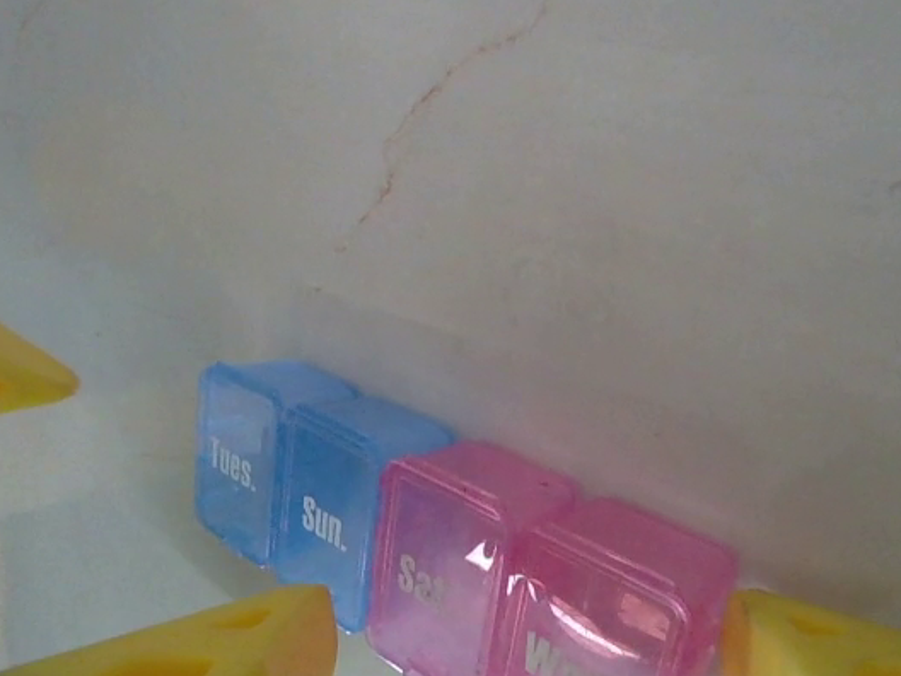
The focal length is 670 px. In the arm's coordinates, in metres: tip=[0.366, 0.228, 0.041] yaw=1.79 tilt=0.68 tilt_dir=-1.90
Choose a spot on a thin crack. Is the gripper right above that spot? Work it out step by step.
Thin crack: pixel (519, 33)
Spot straight below the gripper: (542, 609)
Gap right in the picture ≈ -0.020 m
Gap up in the picture ≈ 0.089 m
Picture right, in the arm's axes = (cos(yaw), sin(yaw)) = (cos(1.79), sin(1.79)) = (-0.217, 0.976)
Picture up, in the arm's axes = (-sin(yaw), cos(yaw)) = (-0.976, -0.217)
Move = gap right × picture right + gap up × picture up = -0.020 × (-0.217, 0.976) + 0.089 × (-0.976, -0.217) = (-0.083, -0.039) m
New position = tip + move = (0.366, 0.228) + (-0.083, -0.039) = (0.283, 0.189) m
Length of the move = √((-0.083)² + (-0.039)²) = 0.092 m
Lined up (within 0.02 m)? 0.092 ≥ 0.02, so no
